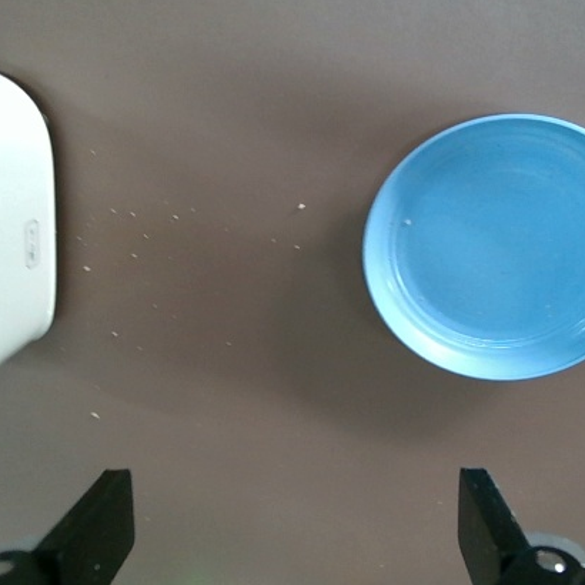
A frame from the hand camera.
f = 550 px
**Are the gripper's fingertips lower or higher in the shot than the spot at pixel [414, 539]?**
higher

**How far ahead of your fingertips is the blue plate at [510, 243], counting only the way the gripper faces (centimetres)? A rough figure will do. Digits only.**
24

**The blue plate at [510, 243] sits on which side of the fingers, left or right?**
right

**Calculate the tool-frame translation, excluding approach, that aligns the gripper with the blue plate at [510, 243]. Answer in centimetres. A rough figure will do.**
right: 14, then up: 6

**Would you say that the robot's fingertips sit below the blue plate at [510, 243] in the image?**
yes

